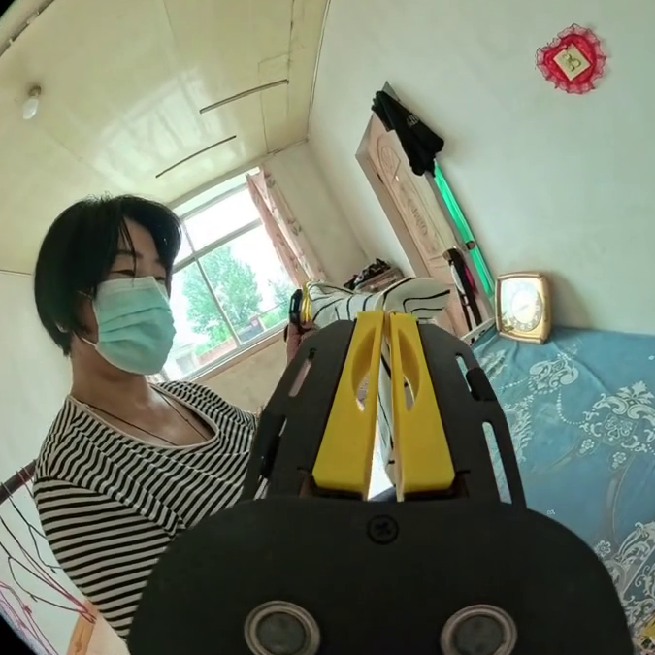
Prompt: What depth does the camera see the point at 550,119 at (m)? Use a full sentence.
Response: The range from the camera to the point at 550,119 is 0.6 m.

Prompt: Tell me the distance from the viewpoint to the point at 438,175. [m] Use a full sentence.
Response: The point at 438,175 appears at a camera distance of 1.5 m.

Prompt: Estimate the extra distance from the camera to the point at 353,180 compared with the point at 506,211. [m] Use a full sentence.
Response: From the viewpoint, the point at 353,180 is farther than the point at 506,211 by approximately 1.8 m.

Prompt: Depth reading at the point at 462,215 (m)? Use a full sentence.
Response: In camera coordinates, the point at 462,215 has a depth of 1.6 m.

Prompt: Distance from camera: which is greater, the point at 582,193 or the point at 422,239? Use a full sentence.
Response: Depth comparison of the point at 582,193 and the point at 422,239: the farther is the point at 422,239.

